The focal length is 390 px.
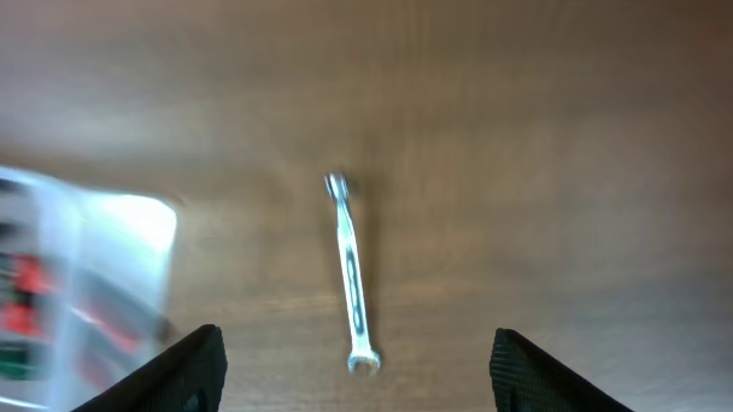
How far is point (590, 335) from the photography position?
23.7 cm

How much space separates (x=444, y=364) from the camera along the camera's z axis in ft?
0.798

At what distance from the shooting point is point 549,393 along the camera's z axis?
6.8 cm

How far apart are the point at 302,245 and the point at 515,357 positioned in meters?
0.180

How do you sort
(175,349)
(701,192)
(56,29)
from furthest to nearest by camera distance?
(56,29) > (701,192) > (175,349)

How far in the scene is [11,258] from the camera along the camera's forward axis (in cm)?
26.0

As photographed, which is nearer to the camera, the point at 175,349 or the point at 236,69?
the point at 175,349

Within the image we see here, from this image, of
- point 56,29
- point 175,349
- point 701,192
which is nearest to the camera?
point 175,349

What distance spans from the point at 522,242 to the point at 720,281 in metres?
0.114

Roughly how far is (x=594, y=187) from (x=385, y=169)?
125 millimetres

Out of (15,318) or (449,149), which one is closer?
(449,149)

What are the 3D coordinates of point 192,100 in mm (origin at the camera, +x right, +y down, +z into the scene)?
(-113, -68, 249)

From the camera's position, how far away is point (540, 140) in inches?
9.30

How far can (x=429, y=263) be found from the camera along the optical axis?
24.2 centimetres

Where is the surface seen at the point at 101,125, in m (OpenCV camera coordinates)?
(-0.177, -0.053, 0.254)

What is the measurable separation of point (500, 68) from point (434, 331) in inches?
6.54

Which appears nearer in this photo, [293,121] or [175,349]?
[175,349]

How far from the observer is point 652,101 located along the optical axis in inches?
9.12

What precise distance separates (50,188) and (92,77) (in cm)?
8.0

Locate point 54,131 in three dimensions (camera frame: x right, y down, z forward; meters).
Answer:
(-0.211, -0.050, 0.256)

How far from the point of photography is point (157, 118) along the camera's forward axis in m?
0.251

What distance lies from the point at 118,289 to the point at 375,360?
0.176 m

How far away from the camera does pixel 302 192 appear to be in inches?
9.70
